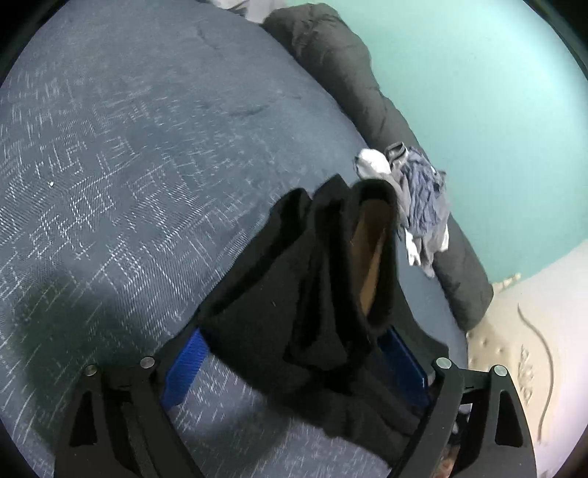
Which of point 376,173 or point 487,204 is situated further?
point 487,204

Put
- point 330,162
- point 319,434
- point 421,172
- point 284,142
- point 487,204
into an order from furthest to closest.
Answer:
point 487,204, point 421,172, point 330,162, point 284,142, point 319,434

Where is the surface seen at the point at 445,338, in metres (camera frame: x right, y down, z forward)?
(0.613, 0.347, 0.723)

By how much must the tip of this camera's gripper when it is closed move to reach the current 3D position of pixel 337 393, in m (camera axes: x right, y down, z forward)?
(0.031, 0.068, 0.010)

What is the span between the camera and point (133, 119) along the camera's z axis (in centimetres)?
9.7

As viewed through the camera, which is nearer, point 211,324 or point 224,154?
point 211,324

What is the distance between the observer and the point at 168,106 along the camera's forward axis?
12.3 centimetres

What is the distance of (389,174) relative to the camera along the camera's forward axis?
614 millimetres

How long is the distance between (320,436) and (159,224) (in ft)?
0.57

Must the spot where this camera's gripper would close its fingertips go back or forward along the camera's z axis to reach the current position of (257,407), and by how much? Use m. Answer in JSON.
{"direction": "back", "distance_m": 0.027}

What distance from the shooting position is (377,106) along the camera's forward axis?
0.60 metres

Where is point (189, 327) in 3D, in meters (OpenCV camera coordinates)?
(-0.047, 0.033, 0.090)

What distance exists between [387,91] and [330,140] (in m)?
0.71

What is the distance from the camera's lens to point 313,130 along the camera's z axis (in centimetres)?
35.9

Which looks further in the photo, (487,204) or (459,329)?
(459,329)

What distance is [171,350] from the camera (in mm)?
74

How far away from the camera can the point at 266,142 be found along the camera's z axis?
217 millimetres

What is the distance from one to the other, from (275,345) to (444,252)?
0.98 meters

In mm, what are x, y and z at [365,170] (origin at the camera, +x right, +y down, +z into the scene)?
(165, -193, 491)

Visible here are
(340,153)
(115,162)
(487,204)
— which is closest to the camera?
(115,162)

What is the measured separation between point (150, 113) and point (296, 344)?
7.03 inches

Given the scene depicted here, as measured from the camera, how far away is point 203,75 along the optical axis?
170 mm

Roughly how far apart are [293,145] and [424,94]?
0.95 m

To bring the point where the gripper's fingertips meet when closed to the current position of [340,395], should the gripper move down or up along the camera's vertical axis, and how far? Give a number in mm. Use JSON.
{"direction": "down", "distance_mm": 70}

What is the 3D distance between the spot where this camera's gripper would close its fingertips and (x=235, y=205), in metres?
0.08

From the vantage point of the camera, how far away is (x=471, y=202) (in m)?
0.93

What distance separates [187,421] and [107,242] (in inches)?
3.45
